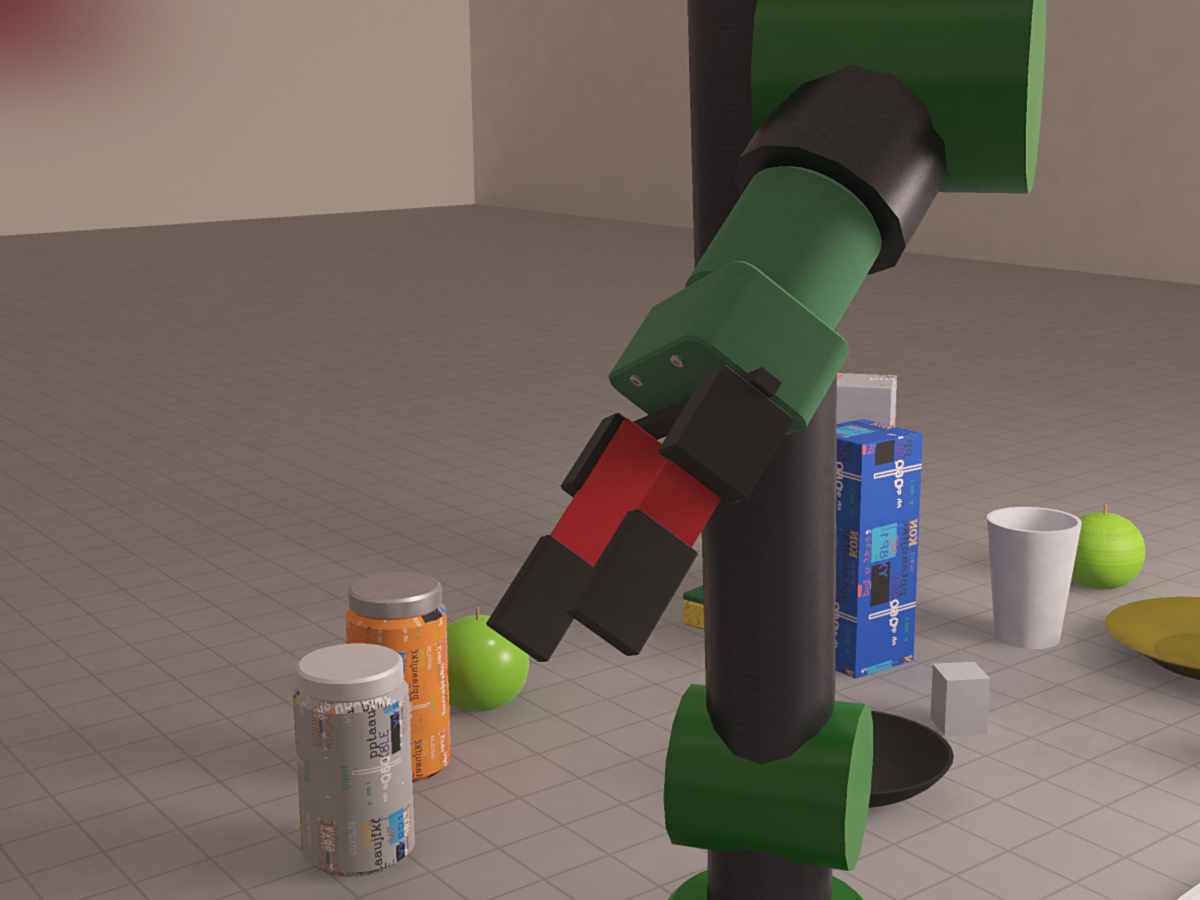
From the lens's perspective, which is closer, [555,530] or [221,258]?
[555,530]

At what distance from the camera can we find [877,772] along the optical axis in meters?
1.107

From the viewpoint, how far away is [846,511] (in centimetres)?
126.7

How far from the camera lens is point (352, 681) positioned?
0.946 meters

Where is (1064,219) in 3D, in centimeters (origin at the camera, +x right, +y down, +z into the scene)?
(114.8, -57.0, 386.6)

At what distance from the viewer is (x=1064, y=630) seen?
1395mm

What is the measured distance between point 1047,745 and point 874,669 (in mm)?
178

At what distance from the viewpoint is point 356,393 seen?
245.9 cm

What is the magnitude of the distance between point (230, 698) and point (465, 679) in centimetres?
20.7

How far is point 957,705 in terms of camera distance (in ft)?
3.841

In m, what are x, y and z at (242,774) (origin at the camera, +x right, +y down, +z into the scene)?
(-0.257, 0.233, 1.123)

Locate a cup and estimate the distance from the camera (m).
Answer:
[1031,573], 1.328 m

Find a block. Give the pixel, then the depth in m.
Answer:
(960,699), 1.170 m

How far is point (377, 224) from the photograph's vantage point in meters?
5.217

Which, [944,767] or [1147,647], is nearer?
[944,767]

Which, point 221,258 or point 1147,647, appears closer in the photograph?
point 1147,647

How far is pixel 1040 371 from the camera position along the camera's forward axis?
101.82 inches

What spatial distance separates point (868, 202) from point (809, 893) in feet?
1.434

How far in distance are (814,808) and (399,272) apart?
3.273 meters
